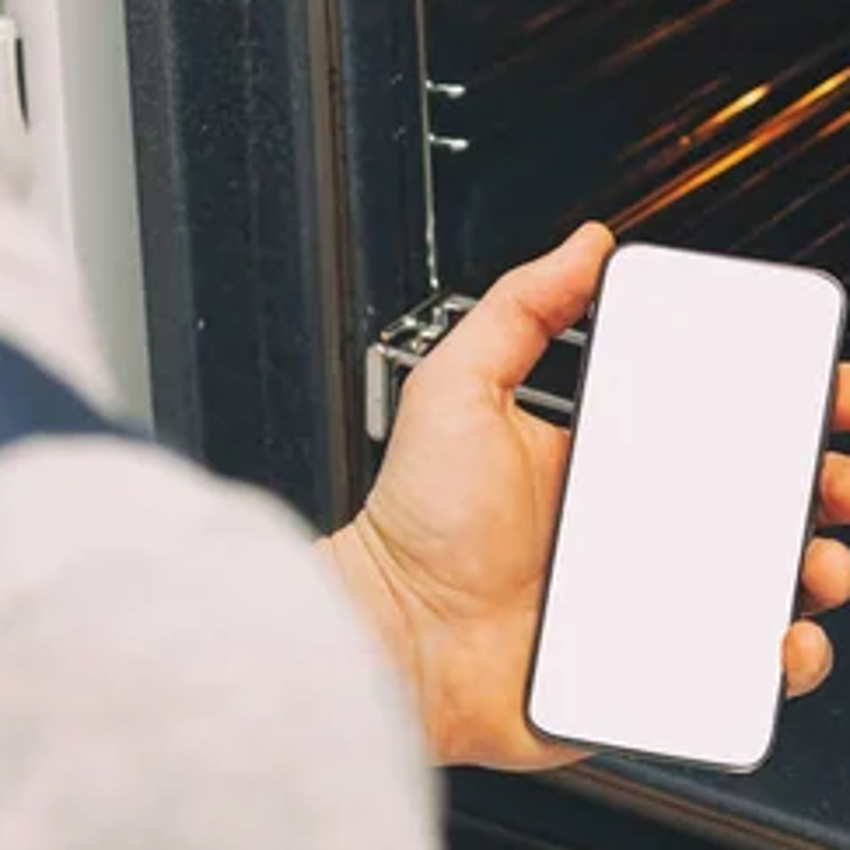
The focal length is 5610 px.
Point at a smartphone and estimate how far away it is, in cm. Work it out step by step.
Location: (687, 505)
Edges: (645, 750), (729, 260)
Apparent size = √((729 − 645)² + (750 − 260)²) = 497 px
Physical size ≈ 13.8 cm
Depth = focal length × physical size ÷ apparent size = 5610 × 13.8 ÷ 497 = 155.8 cm
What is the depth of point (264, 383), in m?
1.676
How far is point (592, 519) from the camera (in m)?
1.550
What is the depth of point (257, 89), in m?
1.626
